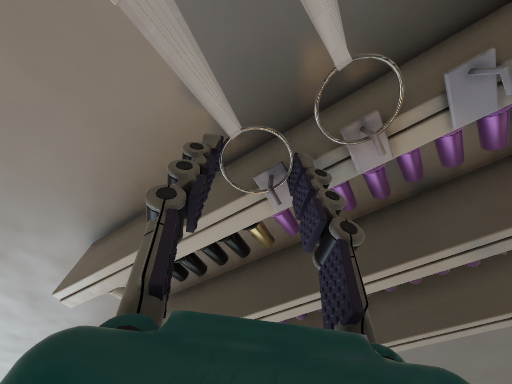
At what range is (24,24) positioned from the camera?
0.200 metres

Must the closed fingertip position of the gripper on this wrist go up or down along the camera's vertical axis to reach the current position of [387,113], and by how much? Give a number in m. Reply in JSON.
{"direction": "up", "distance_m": 0.042}

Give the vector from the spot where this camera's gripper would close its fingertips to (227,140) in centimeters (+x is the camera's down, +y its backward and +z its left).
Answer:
(-1.9, 0.1, 1.8)

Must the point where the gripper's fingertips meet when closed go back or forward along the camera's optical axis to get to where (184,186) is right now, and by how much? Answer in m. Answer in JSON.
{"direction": "back", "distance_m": 0.048}

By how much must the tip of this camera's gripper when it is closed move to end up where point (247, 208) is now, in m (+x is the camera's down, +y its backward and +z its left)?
(0.027, -0.049, 0.007)

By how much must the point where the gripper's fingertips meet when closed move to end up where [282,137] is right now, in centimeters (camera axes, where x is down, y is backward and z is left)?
(-2.1, 0.3, -1.6)

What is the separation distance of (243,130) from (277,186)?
47 mm

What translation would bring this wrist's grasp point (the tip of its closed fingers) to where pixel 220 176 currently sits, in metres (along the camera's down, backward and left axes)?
(-0.004, -0.106, 0.039)

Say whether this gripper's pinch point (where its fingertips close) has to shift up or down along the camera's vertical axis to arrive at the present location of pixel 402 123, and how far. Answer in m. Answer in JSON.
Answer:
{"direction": "up", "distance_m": 0.033}

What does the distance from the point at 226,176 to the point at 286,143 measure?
0.047 meters

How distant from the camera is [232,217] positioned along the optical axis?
0.203m

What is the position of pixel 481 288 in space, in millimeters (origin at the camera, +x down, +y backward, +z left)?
(131, -317, -306)

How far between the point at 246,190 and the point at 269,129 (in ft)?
0.155

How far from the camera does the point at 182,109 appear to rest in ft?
0.780

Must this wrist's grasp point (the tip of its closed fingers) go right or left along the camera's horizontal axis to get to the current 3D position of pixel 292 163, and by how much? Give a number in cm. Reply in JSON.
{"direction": "right", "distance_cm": 2.4}

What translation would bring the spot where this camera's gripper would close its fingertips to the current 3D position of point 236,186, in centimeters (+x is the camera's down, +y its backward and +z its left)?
(0.9, -1.7, 1.4)

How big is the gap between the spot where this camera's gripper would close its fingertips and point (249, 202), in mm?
52

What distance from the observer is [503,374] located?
0.587 metres

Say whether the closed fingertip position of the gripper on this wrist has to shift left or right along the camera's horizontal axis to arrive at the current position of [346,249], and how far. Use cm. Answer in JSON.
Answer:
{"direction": "right", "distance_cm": 3.5}

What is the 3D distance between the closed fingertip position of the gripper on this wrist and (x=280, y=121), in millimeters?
115
